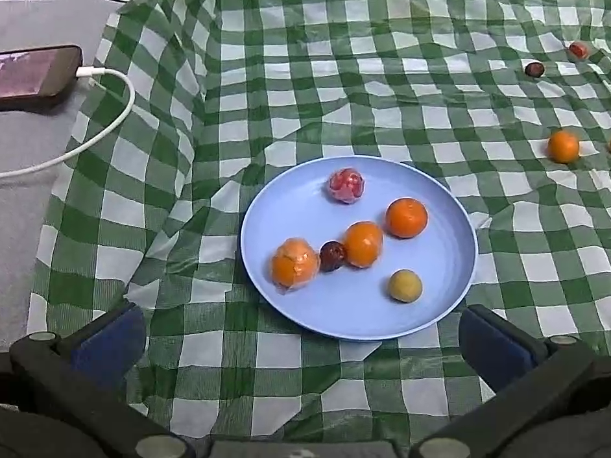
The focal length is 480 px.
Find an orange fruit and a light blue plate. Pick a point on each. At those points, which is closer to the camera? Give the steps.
Orange fruit: pixel (408, 216), depth ≈ 41.7 cm
Light blue plate: pixel (346, 303), depth ≈ 37.9 cm
Depths: 37.9 < 41.7
Closer: light blue plate
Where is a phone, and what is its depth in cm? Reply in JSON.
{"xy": [36, 78], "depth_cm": 32.6}
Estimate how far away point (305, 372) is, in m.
0.333
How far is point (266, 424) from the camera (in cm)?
29.4
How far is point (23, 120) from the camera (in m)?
0.312
